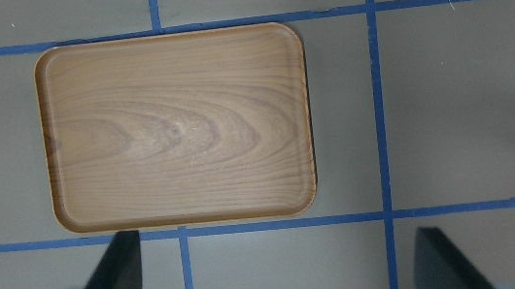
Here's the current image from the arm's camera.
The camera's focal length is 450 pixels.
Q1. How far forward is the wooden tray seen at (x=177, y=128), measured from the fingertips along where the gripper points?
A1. 363 mm

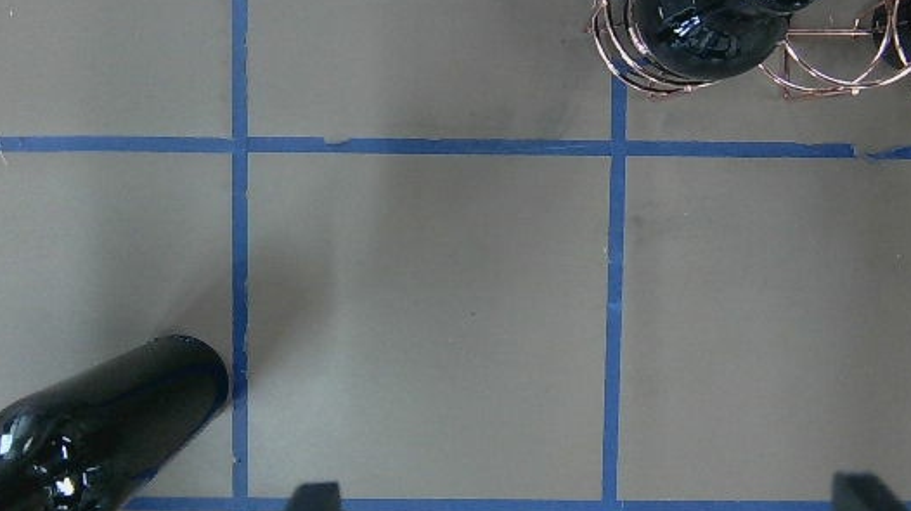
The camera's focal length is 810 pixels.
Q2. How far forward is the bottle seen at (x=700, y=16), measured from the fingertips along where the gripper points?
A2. 191 mm

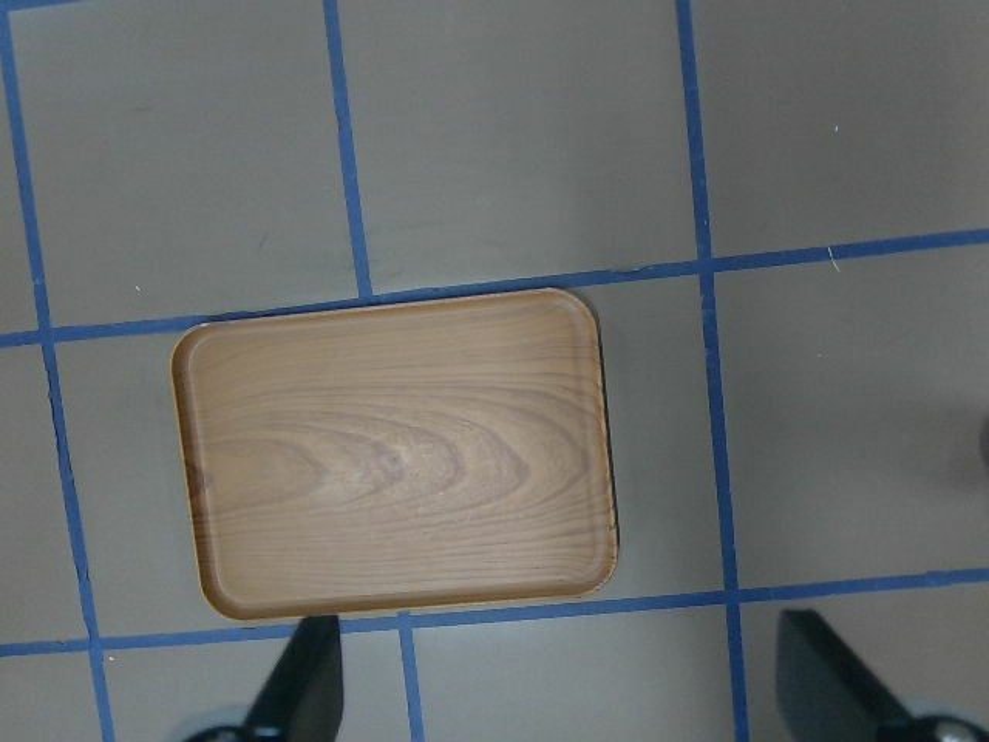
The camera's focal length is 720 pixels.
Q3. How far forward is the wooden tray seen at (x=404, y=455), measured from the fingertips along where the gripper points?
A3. 362 mm

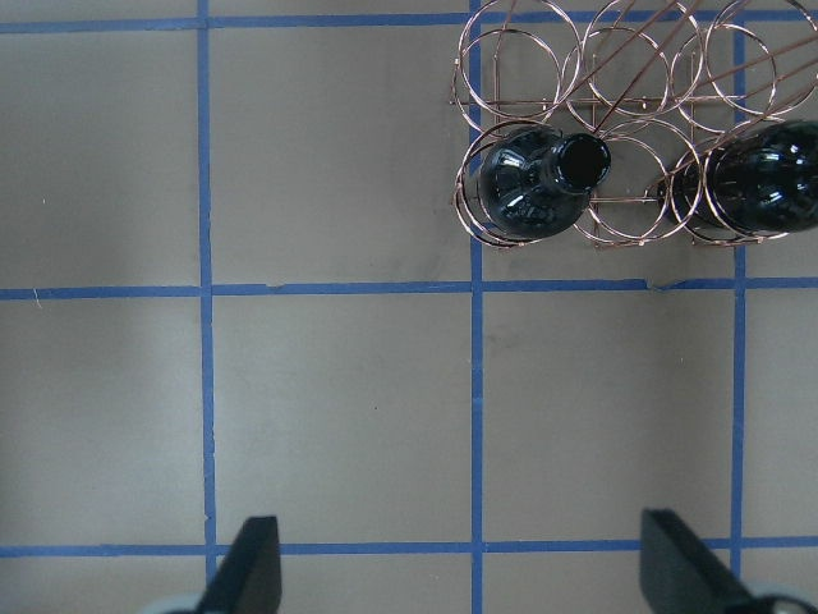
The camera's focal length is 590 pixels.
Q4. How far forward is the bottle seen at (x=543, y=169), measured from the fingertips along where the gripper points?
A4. 157 mm

